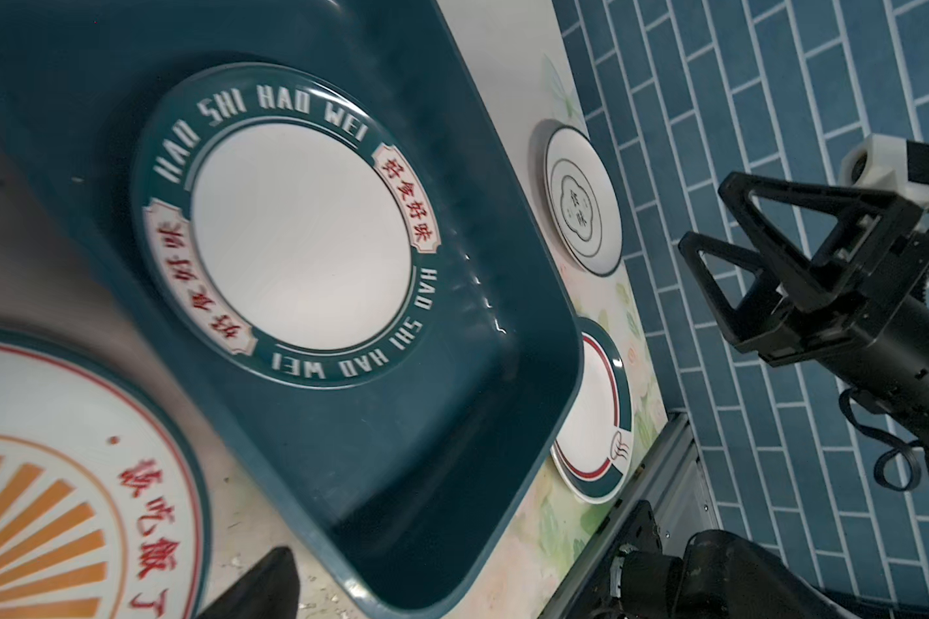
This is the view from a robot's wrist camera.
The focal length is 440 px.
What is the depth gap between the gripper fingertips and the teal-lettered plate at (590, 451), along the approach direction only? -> 30.2cm.
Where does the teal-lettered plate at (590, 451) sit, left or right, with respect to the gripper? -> Right.
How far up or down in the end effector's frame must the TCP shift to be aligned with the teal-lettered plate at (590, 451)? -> Down: 25.6cm.
